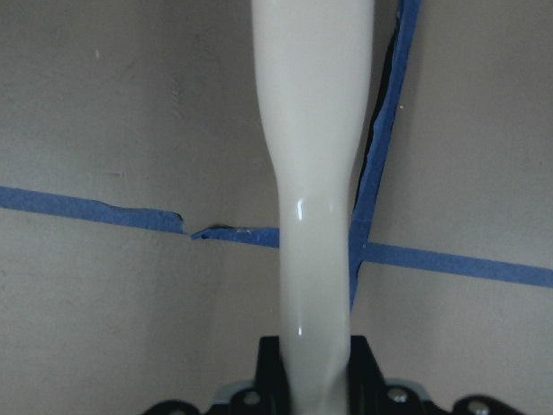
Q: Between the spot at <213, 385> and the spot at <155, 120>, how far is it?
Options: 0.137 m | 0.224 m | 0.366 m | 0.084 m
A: 0.137 m
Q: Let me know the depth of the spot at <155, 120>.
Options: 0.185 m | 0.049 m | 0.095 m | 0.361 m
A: 0.185 m
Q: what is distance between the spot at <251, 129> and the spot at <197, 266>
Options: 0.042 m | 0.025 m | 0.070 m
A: 0.070 m
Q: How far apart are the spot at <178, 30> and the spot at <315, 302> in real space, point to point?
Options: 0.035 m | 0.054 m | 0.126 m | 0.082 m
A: 0.126 m
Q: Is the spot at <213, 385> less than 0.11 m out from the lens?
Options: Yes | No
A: No
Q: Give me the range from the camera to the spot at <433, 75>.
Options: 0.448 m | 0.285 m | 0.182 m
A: 0.182 m
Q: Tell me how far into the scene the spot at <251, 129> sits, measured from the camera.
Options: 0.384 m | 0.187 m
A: 0.187 m
